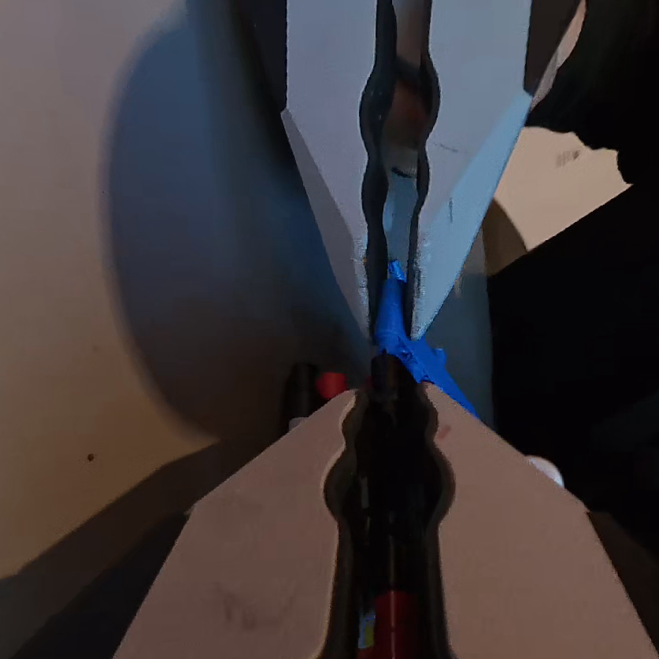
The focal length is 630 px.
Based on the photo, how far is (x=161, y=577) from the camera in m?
0.081

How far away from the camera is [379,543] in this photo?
0.396 feet

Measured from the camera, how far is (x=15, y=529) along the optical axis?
0.112m

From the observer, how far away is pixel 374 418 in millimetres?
141

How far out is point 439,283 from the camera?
16.1cm

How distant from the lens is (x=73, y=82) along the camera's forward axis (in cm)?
15.4
